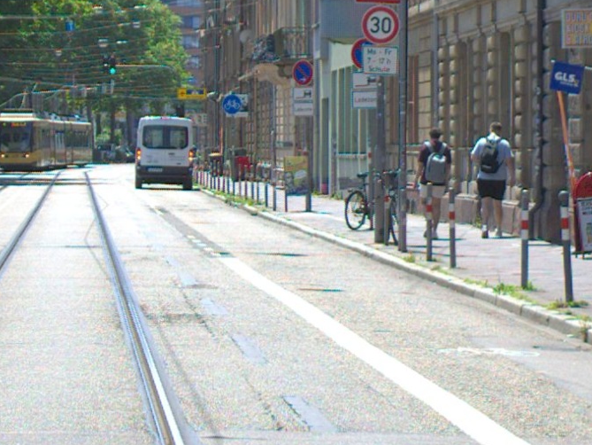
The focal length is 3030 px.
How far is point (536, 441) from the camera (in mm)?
16137

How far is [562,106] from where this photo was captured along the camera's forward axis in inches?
1925

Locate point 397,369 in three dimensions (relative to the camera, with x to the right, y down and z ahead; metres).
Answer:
(0.70, 1.00, 20.81)

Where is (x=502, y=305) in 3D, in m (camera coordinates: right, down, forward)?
(2.04, 0.82, 30.25)

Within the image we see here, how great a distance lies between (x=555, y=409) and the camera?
18017mm

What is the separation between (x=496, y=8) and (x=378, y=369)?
3512 cm

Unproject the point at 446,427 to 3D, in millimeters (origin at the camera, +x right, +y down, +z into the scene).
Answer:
(820, 1109, 16610)

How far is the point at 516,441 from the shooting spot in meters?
16.1

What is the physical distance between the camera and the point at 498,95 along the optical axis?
56.2 meters

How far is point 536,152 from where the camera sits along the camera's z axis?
4868 cm

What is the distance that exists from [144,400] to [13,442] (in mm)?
2810

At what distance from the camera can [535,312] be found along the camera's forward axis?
2908 cm

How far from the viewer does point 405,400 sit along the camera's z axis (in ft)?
60.3

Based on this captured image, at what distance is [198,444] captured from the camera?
50.8 ft
